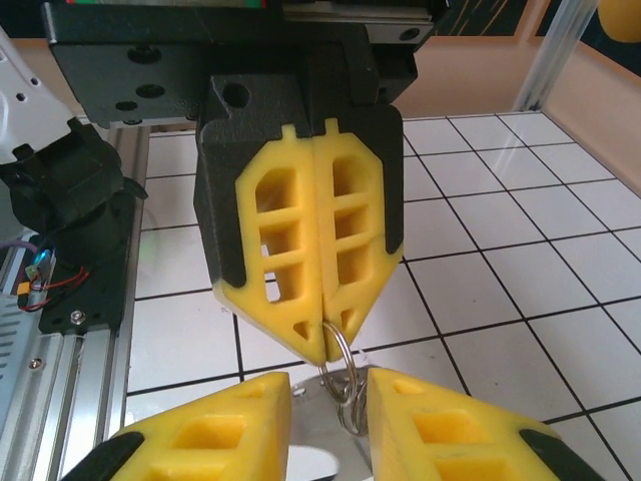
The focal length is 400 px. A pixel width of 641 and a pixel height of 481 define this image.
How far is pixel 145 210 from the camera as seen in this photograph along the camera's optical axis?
49.1cm

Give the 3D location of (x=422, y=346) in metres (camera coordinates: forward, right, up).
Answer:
(0.392, 0.101, -0.101)

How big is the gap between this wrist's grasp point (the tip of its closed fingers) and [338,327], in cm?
2.0

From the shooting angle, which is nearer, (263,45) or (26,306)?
(263,45)

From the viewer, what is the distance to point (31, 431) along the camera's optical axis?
0.31m

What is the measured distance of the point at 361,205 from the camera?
0.11m

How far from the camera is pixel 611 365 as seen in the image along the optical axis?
1.287ft

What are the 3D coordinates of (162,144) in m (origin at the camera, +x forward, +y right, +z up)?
(0.585, -0.234, 0.148)

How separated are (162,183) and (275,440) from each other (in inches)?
20.13

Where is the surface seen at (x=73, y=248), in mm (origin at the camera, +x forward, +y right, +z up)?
(381, -239, -3)

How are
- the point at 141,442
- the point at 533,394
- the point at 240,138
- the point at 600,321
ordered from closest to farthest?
the point at 141,442 < the point at 240,138 < the point at 533,394 < the point at 600,321

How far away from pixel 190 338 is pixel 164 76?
0.32 metres

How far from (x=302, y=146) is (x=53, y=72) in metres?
0.66

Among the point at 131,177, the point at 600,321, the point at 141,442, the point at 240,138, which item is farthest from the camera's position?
the point at 131,177

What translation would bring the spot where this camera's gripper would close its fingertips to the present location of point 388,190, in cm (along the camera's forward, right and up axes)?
(1.4, 1.6, 4.9)

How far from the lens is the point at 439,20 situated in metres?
0.11

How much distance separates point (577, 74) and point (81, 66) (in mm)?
859

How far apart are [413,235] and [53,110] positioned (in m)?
0.39

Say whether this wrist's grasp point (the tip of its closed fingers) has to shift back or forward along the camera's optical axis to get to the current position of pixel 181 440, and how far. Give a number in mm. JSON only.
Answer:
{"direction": "back", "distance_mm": 27}

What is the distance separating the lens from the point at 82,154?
33.7cm

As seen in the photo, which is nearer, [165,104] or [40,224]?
[165,104]

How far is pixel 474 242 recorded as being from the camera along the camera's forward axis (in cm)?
49.7

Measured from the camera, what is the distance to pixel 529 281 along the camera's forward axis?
18.09 inches

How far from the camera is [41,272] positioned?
0.40 metres

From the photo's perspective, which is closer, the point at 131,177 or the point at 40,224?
the point at 40,224

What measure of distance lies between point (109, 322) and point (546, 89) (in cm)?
84.9

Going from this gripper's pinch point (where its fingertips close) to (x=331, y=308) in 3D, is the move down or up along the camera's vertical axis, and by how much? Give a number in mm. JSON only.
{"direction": "up", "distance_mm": 17}
